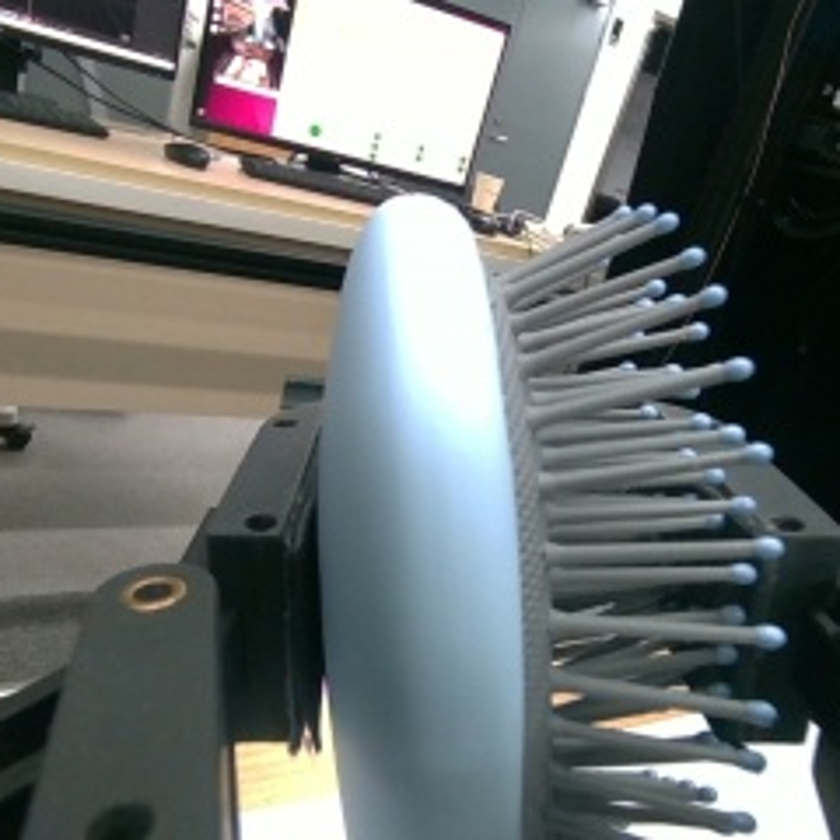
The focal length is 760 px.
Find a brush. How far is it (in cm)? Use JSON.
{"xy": [488, 663], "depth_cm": 6.7}
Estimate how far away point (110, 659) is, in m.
0.065
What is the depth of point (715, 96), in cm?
121.0
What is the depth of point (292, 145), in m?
1.547
